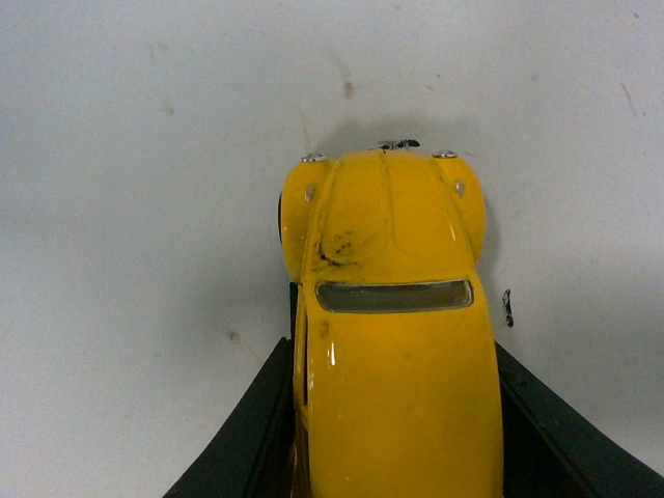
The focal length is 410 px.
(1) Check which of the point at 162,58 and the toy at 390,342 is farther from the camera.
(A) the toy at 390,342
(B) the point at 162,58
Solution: (B) the point at 162,58
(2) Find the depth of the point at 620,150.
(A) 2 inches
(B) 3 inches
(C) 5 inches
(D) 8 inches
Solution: (C) 5 inches
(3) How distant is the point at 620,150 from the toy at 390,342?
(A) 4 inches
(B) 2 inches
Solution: (A) 4 inches
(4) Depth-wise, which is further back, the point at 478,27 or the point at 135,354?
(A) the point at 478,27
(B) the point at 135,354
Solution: (A) the point at 478,27
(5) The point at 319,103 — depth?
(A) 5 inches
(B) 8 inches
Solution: (A) 5 inches
